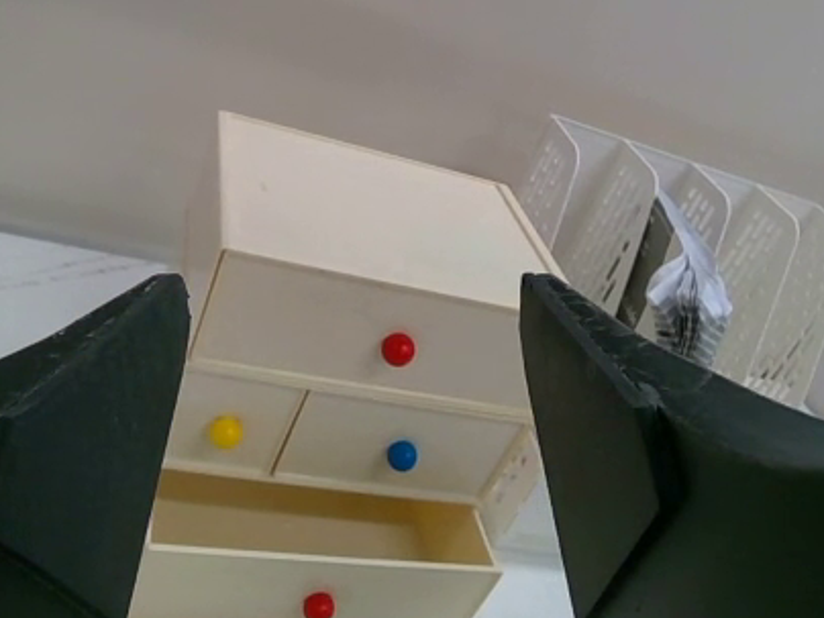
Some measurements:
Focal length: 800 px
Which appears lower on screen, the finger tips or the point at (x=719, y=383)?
The point at (x=719, y=383) is lower in the picture.

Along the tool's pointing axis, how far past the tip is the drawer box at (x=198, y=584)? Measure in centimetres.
About 3.4 centimetres along the axis.

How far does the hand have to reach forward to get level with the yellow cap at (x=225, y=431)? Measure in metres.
About 0.104 metres along the axis.

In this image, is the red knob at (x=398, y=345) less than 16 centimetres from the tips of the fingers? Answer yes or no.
no

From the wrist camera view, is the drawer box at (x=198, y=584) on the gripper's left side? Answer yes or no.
yes

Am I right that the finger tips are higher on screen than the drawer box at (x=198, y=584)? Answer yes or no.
Yes.

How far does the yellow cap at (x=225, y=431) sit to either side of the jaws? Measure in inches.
From here, 3.2 inches left.

